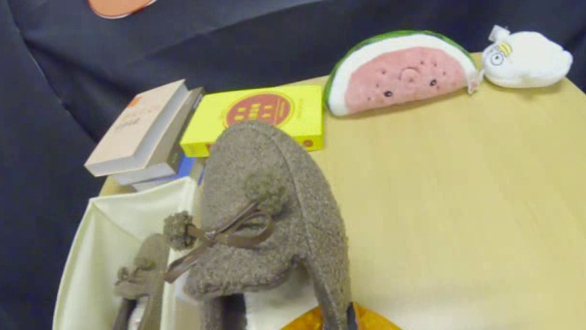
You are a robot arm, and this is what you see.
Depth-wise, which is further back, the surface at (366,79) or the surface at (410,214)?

the surface at (366,79)

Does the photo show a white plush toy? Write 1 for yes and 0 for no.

1

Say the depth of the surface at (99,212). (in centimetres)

about 37.7cm

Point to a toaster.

not in view

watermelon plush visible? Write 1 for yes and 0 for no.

1

